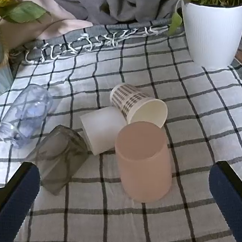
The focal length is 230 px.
Prompt: From this photo, how wide is the white cup seen at (103, 130)?
1) 0.069 m
2) 0.148 m
Response: 1) 0.069 m

Prompt: What depth does the camera see the pink cup seen at (144, 162) at?
1) 0.421 m
2) 0.239 m
3) 0.077 m
4) 0.135 m
Response: 2) 0.239 m

